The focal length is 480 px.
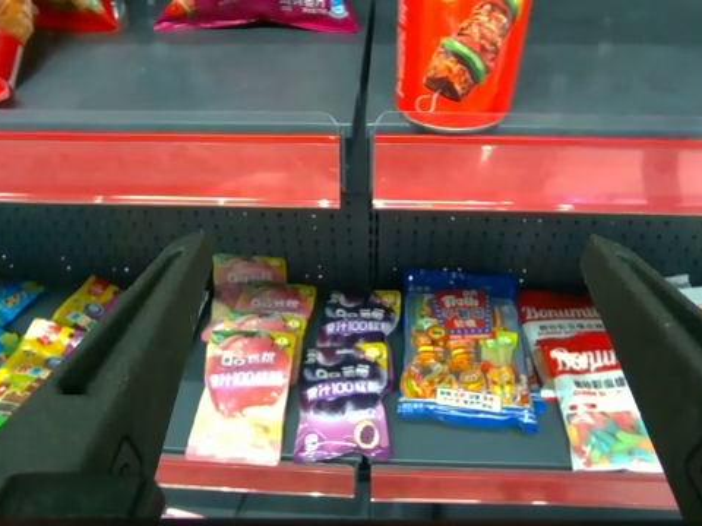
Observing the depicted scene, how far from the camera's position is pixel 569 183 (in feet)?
0.81

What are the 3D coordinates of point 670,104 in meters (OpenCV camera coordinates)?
(0.184, -0.091, 0.268)

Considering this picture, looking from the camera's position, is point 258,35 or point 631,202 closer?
point 631,202

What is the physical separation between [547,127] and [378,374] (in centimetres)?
41.9

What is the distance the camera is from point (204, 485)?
552 millimetres

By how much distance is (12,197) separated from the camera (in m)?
0.28

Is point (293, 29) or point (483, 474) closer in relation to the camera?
point (293, 29)

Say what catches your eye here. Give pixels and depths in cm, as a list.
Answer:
- snack packets [335,387]: 58.8 cm

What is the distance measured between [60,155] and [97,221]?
18.15 inches

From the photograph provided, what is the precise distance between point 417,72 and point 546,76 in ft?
0.35

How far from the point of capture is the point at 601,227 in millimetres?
650

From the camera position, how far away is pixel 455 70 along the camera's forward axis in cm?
23.3

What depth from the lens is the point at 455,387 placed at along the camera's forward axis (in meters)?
0.56

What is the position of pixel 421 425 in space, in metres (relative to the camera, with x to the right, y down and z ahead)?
(0.085, 0.192, 0.555)

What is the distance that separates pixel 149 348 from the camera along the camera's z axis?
0.295 ft

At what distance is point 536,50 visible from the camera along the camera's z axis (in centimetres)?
34.0

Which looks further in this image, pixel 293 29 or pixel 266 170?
pixel 293 29

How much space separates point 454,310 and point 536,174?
16.41 inches
